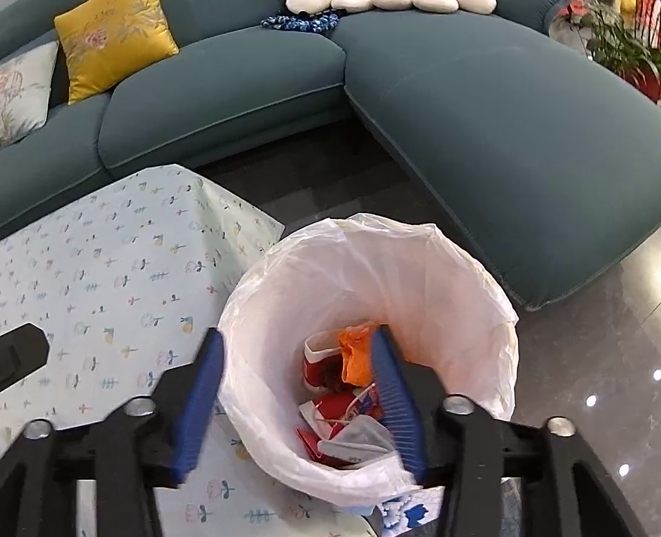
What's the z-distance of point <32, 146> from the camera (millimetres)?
roughly 778 mm
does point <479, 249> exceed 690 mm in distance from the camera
no
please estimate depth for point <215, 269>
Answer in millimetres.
roughly 398 mm
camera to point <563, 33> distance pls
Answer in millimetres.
roughly 1114 mm
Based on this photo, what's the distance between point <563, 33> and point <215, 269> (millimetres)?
roughly 1731 mm
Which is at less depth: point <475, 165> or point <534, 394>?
point <475, 165>
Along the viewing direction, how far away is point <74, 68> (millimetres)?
roughly 874 mm
